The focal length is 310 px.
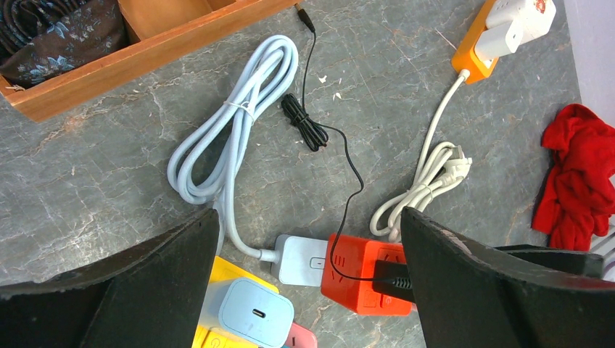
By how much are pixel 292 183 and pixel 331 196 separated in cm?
4.7

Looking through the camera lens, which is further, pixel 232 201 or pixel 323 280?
pixel 323 280

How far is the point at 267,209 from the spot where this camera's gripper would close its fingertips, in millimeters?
164

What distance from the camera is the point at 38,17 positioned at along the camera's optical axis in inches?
8.03

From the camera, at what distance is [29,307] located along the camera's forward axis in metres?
0.050

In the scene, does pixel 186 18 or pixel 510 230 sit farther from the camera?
pixel 510 230

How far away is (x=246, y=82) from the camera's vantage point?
26.8 cm

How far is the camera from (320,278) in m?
0.297

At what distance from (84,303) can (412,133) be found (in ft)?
1.282

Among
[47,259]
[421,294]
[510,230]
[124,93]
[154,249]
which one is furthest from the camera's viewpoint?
[510,230]

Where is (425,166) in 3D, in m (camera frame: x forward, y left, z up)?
(0.391, -0.141, 0.011)

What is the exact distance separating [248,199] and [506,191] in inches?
16.25

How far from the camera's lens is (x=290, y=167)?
1.053ft

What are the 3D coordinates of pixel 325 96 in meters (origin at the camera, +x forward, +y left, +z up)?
(0.345, -0.014, 0.086)

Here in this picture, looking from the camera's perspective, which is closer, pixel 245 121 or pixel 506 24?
pixel 245 121

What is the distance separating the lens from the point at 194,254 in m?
0.117

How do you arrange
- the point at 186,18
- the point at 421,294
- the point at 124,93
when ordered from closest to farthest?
the point at 421,294, the point at 124,93, the point at 186,18

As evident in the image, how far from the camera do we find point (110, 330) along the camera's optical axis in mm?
69

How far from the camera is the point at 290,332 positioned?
277 millimetres

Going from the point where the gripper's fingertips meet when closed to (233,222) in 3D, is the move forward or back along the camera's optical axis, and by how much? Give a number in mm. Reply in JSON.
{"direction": "forward", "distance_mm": 108}

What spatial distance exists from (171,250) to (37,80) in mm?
175

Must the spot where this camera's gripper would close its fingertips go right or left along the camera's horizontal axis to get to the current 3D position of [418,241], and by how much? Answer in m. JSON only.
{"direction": "right", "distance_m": 0.044}

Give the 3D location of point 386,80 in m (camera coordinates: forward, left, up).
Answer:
(0.388, -0.091, 0.118)

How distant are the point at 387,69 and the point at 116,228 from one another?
336mm

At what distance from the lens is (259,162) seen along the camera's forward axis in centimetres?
30.6

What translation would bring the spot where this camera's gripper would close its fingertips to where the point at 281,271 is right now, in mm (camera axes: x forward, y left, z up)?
(132, 26, -68)

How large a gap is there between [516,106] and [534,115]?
57 millimetres
